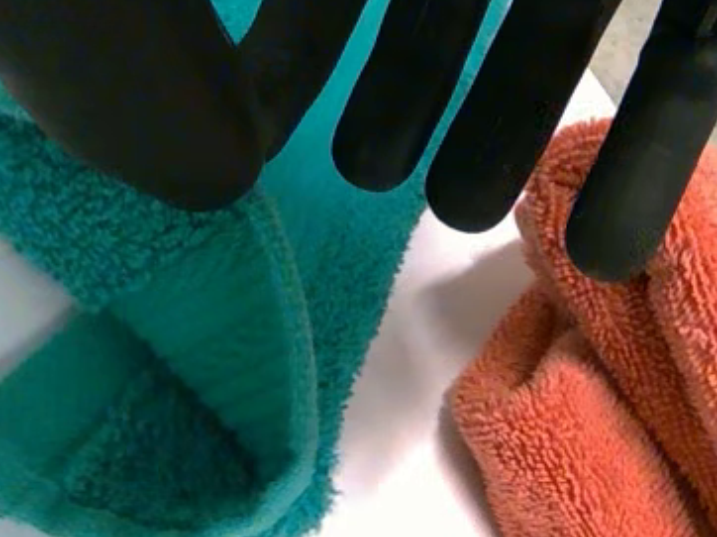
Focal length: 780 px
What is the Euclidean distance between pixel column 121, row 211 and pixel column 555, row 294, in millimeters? 114 millimeters
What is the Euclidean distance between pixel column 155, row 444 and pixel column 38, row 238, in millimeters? 42 millimeters
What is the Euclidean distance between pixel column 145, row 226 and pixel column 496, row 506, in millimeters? 109 millimeters
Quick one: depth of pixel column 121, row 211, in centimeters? 13.9 centimeters
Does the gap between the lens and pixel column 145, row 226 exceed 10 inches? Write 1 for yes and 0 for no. 0
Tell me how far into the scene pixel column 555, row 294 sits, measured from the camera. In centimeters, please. 20.2 centimeters
